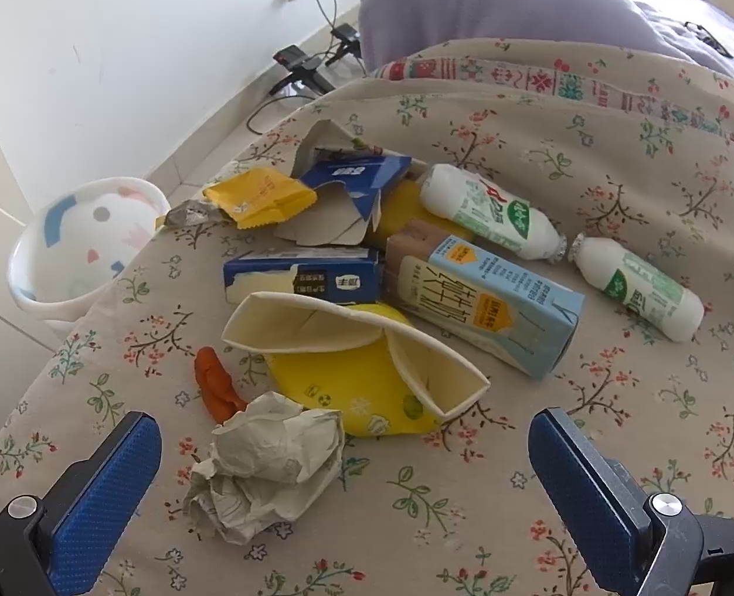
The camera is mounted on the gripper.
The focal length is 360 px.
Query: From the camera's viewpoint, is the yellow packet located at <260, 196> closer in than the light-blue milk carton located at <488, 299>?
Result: No.
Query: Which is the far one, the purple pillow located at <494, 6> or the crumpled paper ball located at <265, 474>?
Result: The purple pillow.
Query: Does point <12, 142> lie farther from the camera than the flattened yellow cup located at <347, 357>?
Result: Yes.
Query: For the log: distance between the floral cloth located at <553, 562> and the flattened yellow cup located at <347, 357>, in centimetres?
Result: 15.8 cm.
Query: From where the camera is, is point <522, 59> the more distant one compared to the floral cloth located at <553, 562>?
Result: Yes.
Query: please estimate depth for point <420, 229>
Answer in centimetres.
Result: 24.6 cm.
